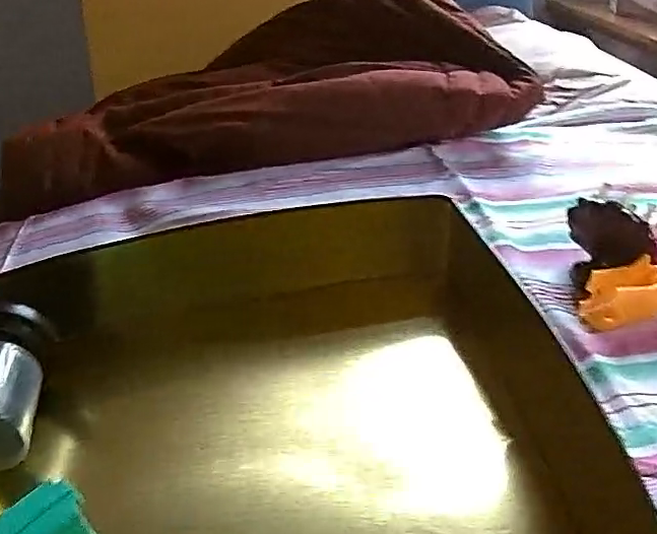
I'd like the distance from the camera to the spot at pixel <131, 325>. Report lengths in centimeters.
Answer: about 34.2 centimeters
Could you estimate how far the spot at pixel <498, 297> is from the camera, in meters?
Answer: about 0.276 meters
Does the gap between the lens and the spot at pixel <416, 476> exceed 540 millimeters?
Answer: no
